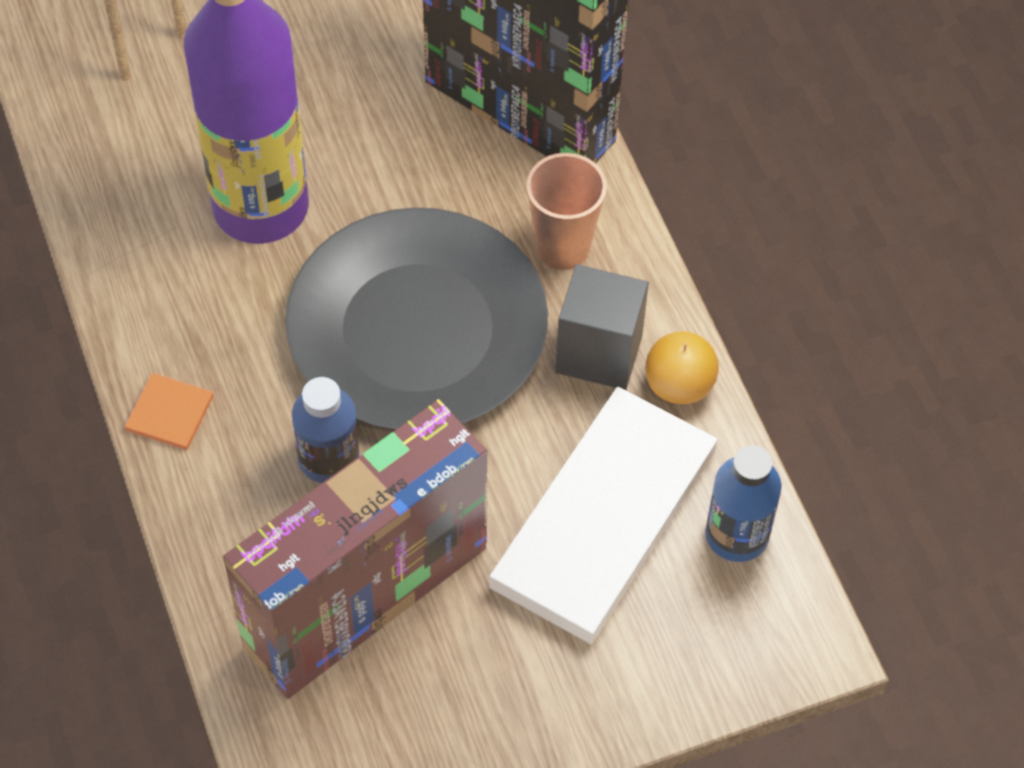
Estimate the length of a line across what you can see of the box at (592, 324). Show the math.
Physical span ≈ 7.3 cm
Edges: (559, 316), (641, 336)
Span in the image = √((641 − 559)² + (336 − 316)²) = 84 px
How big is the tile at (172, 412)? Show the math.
Physical span ≈ 5.7 cm
Edges: (138, 401), (200, 421)
Span in the image = √((200 − 138)² + (421 − 401)²) = 65 px
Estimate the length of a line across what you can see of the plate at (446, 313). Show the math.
Physical span ≈ 22.7 cm
Edges: (286, 328), (546, 305)
Span in the image = √((546 − 286)² + (328 − 305)²) = 261 px
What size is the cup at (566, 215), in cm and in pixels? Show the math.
Physical span ≈ 10.7 cm
Edges: (566, 153), (566, 269)
Span in the image = 269 − 153 = 116 px
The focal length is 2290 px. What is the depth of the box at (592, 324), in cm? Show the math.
Distance from the camera = focal length × physical span ÷ span in the image = 2290 × 7.3 ÷ 84 = 199.0 cm
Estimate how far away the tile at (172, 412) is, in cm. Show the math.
Distance from the camera = focal length × physical span ÷ span in the image = 2290 × 5.7 ÷ 65 = 200.8 cm
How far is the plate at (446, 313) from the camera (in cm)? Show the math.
Distance from the camera = focal length × physical span ÷ span in the image = 2290 × 22.7 ÷ 261 = 199.2 cm
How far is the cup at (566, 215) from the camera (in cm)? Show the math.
Distance from the camera = focal length × physical span ÷ span in the image = 2290 × 10.7 ÷ 116 = 211.2 cm
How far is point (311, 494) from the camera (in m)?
1.735
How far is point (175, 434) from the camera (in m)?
1.947
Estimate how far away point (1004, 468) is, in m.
2.851
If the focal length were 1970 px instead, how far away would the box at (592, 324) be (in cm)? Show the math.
Distance from the camera = focal length × physical span ÷ span in the image = 1970 × 7.3 ÷ 84 = 171.2 cm
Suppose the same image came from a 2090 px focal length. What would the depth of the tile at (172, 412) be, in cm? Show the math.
Distance from the camera = focal length × physical span ÷ span in the image = 2090 × 5.7 ÷ 65 = 183.3 cm
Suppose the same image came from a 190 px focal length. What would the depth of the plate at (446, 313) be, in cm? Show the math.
Distance from the camera = focal length × physical span ÷ span in the image = 190 × 22.7 ÷ 261 = 16.5 cm
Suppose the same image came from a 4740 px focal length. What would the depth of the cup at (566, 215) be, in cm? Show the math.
Distance from the camera = focal length × physical span ÷ span in the image = 4740 × 10.7 ÷ 116 = 437.2 cm
